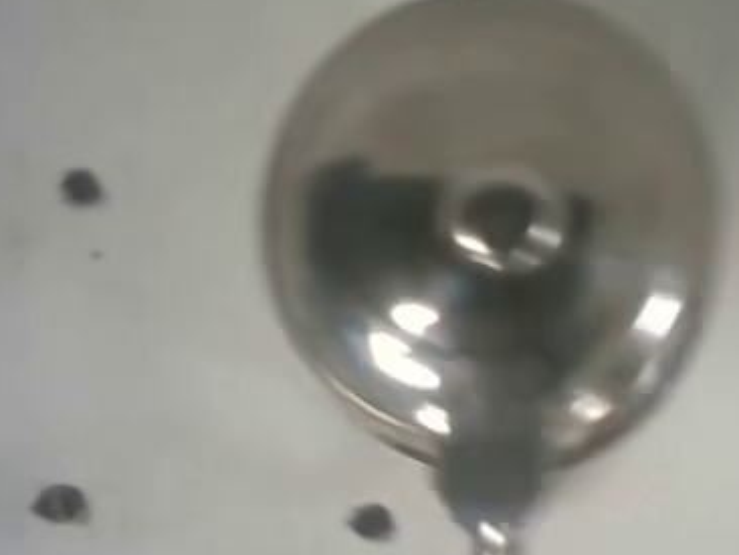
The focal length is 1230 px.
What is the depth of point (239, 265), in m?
0.287
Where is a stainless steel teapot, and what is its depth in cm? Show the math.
Pixel: (481, 289)
Edge pixels: (361, 419), (625, 32)
Span in pixels = sqrt((625 - 361)**2 + (419 - 32)**2) = 468 px
Actual span ~ 10.8 cm
Distance = focal length * actual span / span in pixels = 1230 * 10.8 / 468 = 28.4 cm
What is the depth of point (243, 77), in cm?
28.5
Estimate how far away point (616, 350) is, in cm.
28.5
